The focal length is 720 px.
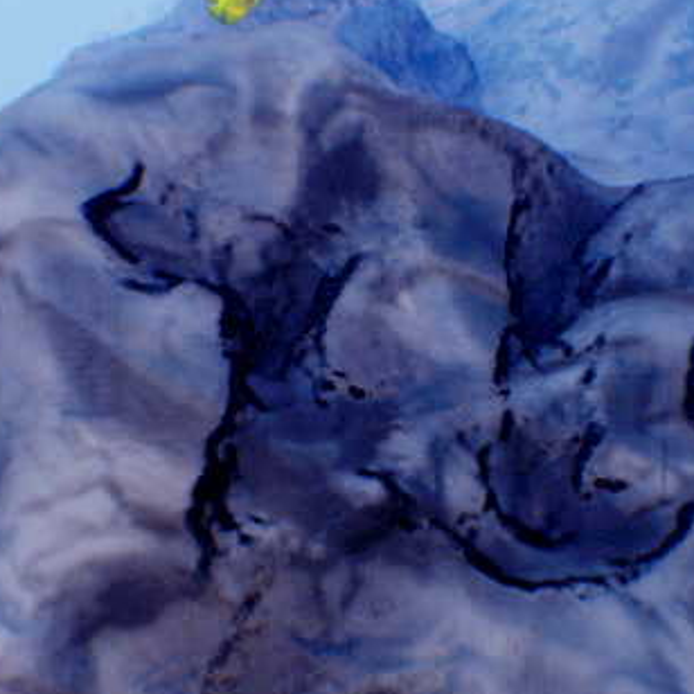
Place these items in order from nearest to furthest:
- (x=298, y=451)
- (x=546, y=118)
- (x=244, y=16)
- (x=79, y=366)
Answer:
1. (x=79, y=366)
2. (x=298, y=451)
3. (x=244, y=16)
4. (x=546, y=118)

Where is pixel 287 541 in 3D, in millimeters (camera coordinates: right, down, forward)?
(-169, 579, 2138)

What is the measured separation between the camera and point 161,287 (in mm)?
2488

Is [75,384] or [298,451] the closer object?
[75,384]

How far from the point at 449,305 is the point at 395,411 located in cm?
44

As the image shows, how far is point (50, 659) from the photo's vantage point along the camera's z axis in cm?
194

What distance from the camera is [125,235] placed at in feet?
8.55

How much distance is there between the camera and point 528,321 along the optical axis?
302 cm

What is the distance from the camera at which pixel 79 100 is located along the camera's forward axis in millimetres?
2765

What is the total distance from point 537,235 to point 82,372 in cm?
190

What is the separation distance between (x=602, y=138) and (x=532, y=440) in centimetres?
640

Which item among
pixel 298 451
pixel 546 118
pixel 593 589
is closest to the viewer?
pixel 593 589

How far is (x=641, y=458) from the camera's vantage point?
2317 mm

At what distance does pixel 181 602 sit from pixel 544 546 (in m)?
1.14

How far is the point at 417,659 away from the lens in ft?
6.61

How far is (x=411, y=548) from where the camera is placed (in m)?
2.17

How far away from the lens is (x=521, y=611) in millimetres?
2053

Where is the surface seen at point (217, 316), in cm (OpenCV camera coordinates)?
(-43, -10, 247)

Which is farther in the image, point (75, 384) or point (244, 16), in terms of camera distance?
point (244, 16)

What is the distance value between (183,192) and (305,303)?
23.6 inches

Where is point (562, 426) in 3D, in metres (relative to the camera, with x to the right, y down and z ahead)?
(0.75, 0.28, 2.45)

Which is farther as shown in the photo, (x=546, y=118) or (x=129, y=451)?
(x=546, y=118)

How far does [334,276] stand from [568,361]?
0.93 metres
